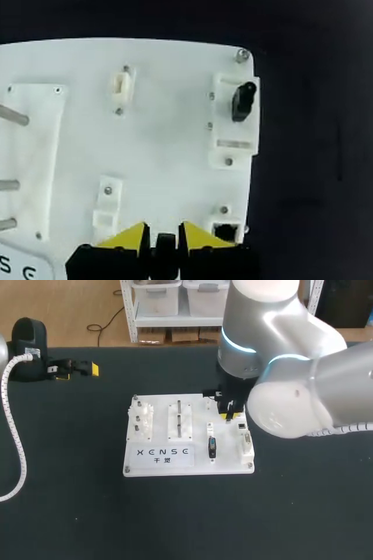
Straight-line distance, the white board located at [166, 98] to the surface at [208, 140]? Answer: approximately 41 mm
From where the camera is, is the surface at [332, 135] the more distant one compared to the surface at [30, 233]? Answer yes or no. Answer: yes
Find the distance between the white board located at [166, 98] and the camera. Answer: approximately 170 mm
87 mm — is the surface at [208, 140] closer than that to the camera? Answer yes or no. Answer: no
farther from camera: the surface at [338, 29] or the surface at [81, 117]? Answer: the surface at [338, 29]
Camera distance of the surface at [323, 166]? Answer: approximately 176 mm
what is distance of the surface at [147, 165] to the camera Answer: approximately 163 mm
